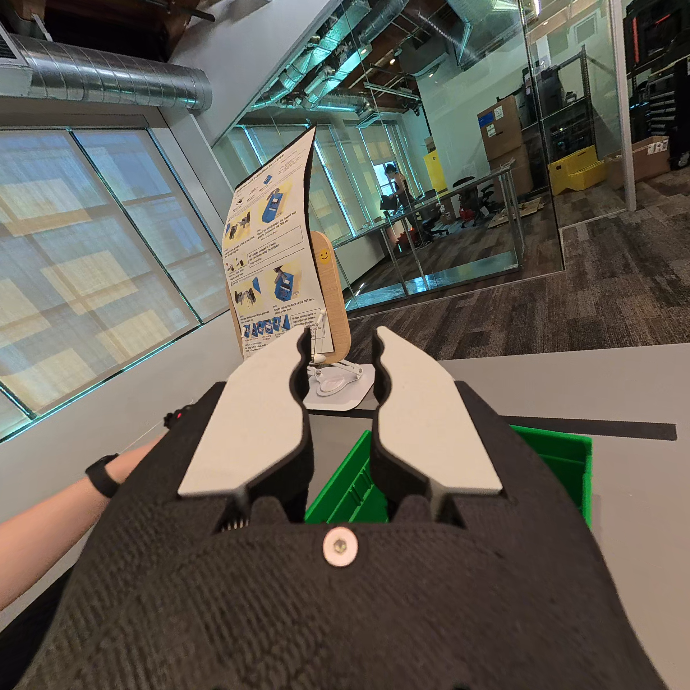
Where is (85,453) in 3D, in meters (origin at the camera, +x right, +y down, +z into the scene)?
(-2.114, 0.883, 2.360)

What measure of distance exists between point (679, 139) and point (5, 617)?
5641mm

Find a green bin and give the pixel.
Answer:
[552,459]

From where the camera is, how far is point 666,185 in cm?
295.0

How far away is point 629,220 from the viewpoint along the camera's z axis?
8.566 ft

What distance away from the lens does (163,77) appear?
2503 mm

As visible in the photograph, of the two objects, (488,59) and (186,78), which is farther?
(488,59)

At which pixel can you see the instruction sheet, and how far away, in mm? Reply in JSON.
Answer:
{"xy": [276, 261], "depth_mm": 556}

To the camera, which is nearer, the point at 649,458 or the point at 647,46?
the point at 649,458

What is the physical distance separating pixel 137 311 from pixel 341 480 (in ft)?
10.679

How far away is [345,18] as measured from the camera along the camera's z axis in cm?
275.4

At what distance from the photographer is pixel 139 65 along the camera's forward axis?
236.3cm

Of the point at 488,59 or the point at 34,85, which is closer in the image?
the point at 34,85

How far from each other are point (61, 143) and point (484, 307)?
391.1 centimetres

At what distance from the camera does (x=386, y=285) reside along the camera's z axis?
4.495 meters

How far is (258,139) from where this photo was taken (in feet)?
13.848

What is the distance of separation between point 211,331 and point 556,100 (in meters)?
6.132

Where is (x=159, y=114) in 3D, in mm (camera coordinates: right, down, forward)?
(-2015, -2494, 3136)

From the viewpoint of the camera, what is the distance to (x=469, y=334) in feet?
6.841
